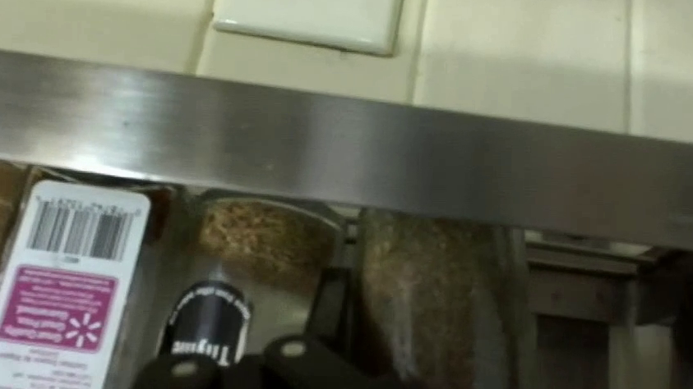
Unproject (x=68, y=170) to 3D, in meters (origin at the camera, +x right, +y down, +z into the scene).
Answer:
(-0.057, -0.005, 0.131)

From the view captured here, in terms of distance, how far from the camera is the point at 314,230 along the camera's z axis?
0.157 metres

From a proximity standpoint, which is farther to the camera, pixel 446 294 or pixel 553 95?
pixel 553 95

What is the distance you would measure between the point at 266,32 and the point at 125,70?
107 mm

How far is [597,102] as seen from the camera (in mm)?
223

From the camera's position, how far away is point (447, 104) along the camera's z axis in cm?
22.4

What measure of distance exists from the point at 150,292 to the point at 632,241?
0.115 m

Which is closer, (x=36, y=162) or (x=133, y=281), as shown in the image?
(x=36, y=162)

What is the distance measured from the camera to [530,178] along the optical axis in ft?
0.406

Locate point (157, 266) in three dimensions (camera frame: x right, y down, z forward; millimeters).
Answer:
(-48, 19, 157)

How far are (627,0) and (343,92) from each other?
0.122m

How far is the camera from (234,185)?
0.125m

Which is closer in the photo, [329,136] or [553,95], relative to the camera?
[329,136]

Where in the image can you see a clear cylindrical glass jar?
(426, 299)

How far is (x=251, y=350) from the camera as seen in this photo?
0.146m

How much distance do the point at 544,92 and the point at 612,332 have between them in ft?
0.304

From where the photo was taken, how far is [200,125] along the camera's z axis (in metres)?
0.130

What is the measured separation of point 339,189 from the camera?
0.124 metres
